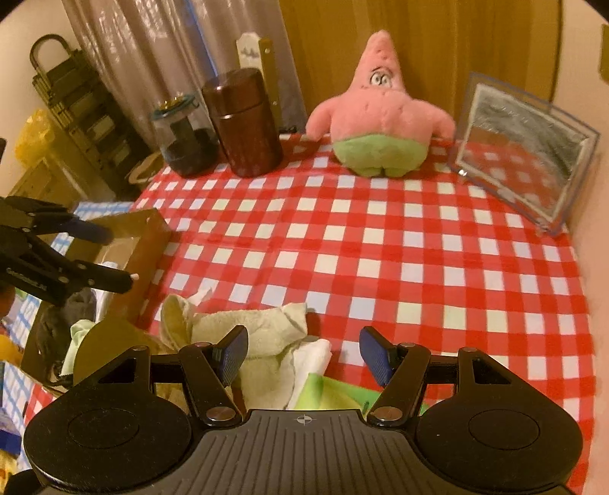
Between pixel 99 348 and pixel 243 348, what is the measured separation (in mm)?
182

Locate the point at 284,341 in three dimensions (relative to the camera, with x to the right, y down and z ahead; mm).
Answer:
(-20, 80, 286)

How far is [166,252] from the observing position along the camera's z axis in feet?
1.464

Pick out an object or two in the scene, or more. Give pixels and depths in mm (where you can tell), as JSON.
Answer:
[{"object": "pink star plush", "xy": [380, 114], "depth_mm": 353}, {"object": "white cloth", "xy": [312, 354], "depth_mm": 266}, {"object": "glass jar", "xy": [182, 133]}, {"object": "brown canister", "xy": [243, 122], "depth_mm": 433}, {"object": "open cardboard box", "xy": [126, 243], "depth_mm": 479}]

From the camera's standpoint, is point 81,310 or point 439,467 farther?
point 81,310

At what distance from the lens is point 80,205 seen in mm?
1272

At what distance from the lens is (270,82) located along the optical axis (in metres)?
0.865

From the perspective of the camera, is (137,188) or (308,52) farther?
(137,188)

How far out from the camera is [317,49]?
0.411 metres

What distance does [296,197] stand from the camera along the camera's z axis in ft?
1.490

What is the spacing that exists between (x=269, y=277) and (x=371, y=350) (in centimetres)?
27.0

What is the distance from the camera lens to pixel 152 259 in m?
0.415

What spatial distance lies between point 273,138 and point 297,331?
362 mm

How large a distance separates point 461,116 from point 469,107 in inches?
0.84

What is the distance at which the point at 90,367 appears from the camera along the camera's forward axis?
0.189 metres

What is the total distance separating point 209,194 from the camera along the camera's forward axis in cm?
51.5

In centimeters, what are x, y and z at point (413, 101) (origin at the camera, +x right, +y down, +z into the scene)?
(16.7, -24.9, 36.2)

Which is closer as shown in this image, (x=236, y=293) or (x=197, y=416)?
(x=197, y=416)
